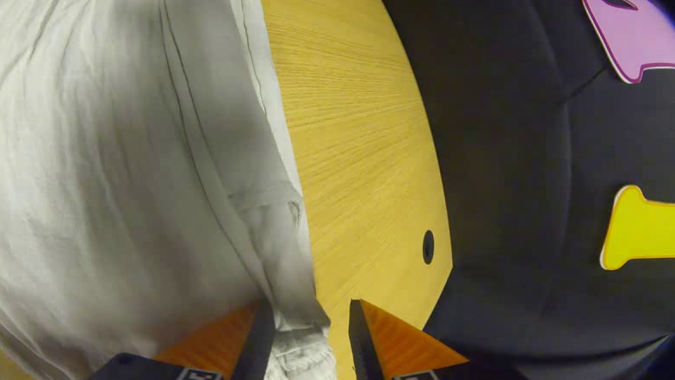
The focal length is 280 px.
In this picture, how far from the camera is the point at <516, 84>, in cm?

Approximately 35.3 centimetres.

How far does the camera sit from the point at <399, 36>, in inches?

Looks like 17.1 inches.

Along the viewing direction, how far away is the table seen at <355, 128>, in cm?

It's roughly 26.8 centimetres from the lens.

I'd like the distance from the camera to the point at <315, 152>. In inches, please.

About 8.5 inches from the camera.

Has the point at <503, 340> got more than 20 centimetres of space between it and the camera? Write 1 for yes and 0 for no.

1

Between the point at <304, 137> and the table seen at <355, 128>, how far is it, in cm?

Just about 7.9 centimetres.

